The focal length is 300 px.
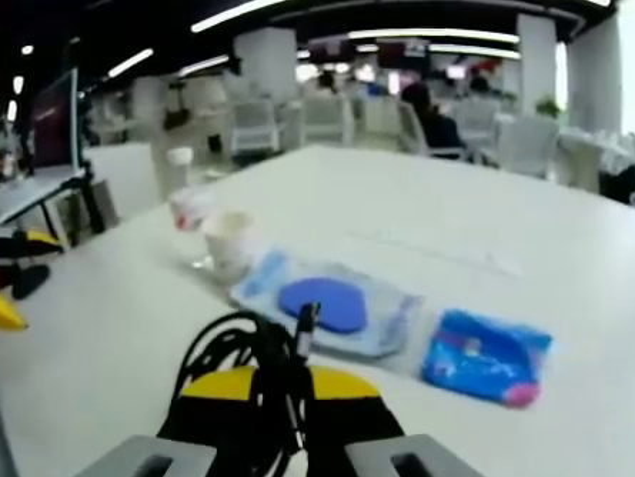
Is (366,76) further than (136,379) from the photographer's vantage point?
Yes

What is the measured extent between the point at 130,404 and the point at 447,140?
2141 mm

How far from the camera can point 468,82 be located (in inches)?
170.20

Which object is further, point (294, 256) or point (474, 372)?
point (294, 256)

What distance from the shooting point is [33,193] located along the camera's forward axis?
16.72 inches

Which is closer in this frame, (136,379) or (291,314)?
(136,379)

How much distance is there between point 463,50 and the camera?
4175 millimetres

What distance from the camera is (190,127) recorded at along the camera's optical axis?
16.121ft

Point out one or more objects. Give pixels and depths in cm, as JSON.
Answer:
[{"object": "small blue packet", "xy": [480, 359], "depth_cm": 24.8}]

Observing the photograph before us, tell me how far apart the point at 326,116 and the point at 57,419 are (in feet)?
9.739

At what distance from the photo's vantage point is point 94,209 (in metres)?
0.690

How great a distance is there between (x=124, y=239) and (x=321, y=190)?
450mm

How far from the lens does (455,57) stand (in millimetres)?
4222

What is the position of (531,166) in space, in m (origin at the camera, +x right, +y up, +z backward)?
(1.656, 0.526, -1.841)

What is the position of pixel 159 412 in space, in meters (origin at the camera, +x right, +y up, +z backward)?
(-0.139, -0.162, -0.217)

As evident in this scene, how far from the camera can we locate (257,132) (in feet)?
9.522

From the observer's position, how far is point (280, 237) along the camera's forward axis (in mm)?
506

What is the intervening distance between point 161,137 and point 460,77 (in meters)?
5.507
